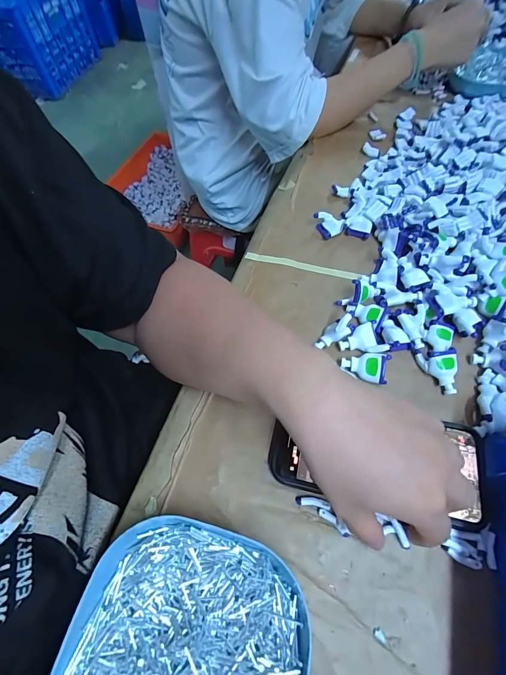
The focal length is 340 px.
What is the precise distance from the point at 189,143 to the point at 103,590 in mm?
743

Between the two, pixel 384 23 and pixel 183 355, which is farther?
pixel 384 23

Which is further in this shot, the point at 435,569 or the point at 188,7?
the point at 188,7

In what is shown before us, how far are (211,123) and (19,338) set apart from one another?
2.048 feet

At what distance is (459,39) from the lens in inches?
17.00

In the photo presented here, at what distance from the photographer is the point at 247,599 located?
8.85 inches

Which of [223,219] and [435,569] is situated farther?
[223,219]

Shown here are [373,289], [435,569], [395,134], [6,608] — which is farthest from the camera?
[395,134]

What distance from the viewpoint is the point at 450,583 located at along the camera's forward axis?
23.6cm

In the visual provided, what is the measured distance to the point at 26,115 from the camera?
0.575 ft

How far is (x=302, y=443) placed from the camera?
20.6 cm

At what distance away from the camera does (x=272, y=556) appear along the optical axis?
0.232 m

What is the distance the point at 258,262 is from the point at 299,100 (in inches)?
10.42

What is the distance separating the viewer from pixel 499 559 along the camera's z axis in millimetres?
238

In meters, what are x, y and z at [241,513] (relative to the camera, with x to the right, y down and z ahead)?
(-0.009, 0.137, 0.261)

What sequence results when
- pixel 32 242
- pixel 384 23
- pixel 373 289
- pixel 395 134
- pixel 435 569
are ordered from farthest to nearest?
pixel 384 23, pixel 395 134, pixel 373 289, pixel 435 569, pixel 32 242

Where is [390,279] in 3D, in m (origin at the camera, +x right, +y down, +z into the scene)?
(0.144, -0.060, 0.351)

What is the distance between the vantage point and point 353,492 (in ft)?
0.657

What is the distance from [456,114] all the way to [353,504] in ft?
1.874

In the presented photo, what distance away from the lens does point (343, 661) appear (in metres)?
0.216

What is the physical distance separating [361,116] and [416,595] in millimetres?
607

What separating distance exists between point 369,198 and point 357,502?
1.157 ft

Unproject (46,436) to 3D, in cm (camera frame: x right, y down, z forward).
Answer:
(-13.1, 6.3, 21.3)
